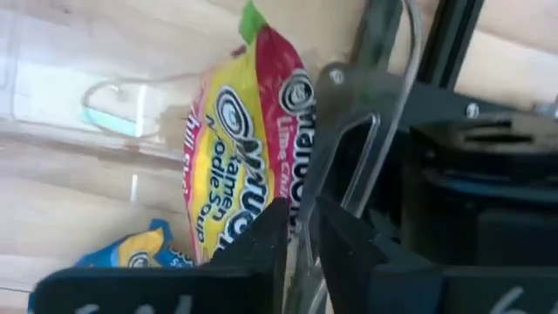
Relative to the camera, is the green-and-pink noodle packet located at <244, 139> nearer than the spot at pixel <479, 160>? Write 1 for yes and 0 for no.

0

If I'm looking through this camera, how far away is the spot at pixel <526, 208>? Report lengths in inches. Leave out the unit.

2.4

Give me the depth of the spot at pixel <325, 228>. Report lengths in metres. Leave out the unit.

0.089

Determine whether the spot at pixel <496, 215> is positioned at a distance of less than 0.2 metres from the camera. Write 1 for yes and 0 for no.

1

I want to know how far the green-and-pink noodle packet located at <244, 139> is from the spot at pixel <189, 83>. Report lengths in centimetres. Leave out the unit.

9.6

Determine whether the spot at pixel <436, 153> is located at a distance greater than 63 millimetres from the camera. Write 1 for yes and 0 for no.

1

